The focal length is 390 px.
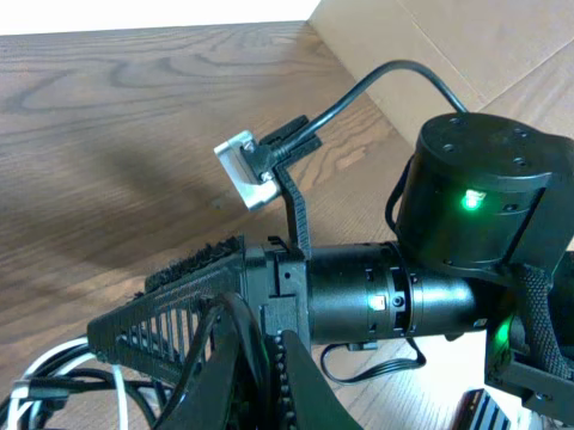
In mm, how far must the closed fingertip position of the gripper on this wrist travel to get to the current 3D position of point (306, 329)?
89

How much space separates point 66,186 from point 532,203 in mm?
404

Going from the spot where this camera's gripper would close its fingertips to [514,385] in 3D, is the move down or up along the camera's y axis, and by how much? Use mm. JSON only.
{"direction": "down", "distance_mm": 45}

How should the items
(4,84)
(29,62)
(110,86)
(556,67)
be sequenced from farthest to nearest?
(556,67), (110,86), (29,62), (4,84)

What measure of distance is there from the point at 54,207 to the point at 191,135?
0.21 meters

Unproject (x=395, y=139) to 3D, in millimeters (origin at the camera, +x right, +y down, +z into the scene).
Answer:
(231, -163, 853)

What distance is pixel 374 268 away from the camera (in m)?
0.20

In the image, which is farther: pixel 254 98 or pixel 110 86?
pixel 254 98

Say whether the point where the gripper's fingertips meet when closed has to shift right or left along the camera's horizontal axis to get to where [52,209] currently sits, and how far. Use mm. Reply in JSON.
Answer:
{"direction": "left", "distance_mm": 229}

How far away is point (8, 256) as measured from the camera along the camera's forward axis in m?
0.33

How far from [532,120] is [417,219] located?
2.255 feet

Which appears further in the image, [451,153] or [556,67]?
[556,67]

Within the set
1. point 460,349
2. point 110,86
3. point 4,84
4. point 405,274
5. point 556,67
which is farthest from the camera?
point 556,67

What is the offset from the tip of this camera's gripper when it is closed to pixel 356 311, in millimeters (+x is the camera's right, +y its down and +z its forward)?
(42, 15, 104)

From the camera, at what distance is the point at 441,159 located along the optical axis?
0.542 feet

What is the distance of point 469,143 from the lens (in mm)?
175

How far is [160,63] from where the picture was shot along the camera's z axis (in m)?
0.56

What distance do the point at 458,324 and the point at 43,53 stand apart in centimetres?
52.8

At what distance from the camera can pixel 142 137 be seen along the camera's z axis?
0.48m

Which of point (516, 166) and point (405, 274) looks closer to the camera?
point (516, 166)

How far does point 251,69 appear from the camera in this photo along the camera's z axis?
685 millimetres

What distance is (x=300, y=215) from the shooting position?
203mm

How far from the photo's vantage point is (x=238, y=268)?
166 millimetres

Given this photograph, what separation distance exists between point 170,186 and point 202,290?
32.8 cm

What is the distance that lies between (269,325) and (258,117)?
0.50m

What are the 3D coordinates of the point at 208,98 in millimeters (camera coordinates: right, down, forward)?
(-120, -177, 585)

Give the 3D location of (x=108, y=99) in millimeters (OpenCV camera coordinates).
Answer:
(-227, -147, 478)
